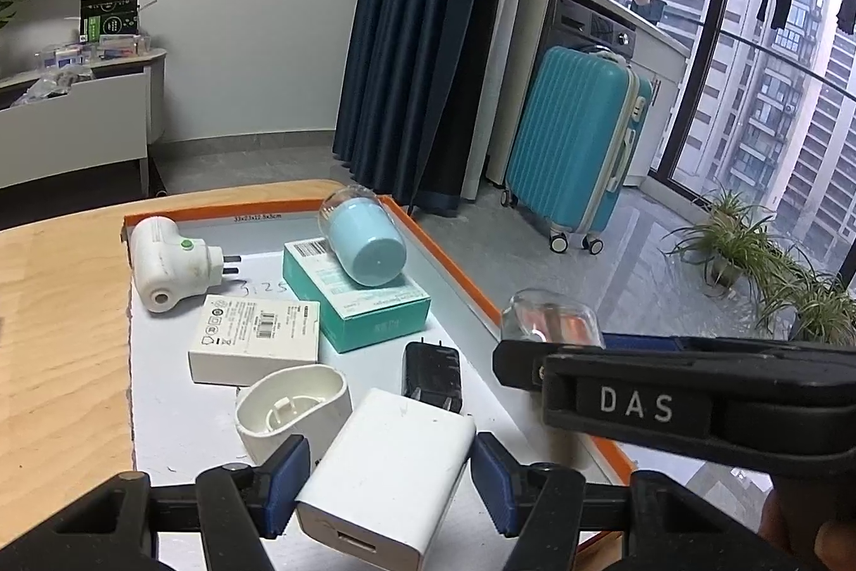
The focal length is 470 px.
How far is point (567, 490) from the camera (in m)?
0.090
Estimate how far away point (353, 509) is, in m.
0.117
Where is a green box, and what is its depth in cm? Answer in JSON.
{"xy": [356, 317], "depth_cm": 29.3}
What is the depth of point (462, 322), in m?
0.325
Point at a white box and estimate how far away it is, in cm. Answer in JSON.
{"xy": [247, 340], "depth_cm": 26.1}
